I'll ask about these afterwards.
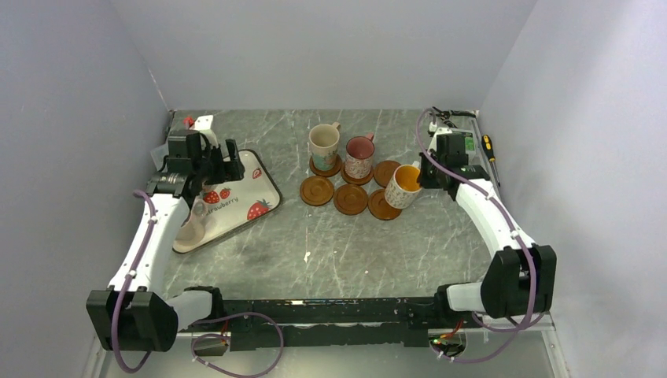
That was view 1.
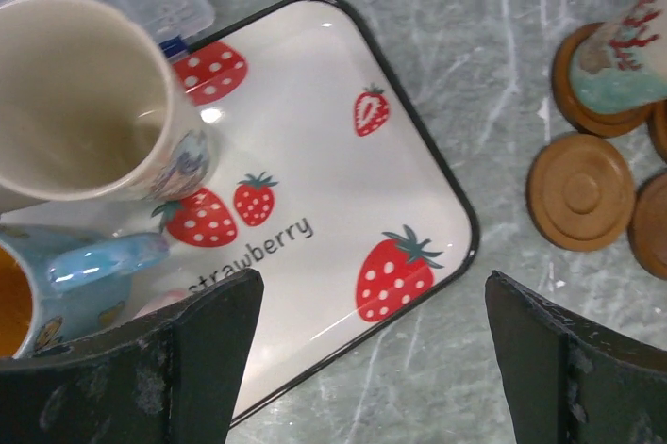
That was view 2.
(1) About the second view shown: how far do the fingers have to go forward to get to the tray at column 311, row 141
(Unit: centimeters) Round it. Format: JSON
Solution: {"answer_cm": 19}
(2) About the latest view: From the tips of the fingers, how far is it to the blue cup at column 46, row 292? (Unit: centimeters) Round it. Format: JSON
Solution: {"answer_cm": 18}
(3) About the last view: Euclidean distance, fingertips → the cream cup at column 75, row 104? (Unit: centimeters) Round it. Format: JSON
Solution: {"answer_cm": 20}
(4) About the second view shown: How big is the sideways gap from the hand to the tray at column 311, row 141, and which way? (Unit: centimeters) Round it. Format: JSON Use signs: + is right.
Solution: {"right_cm": -6}
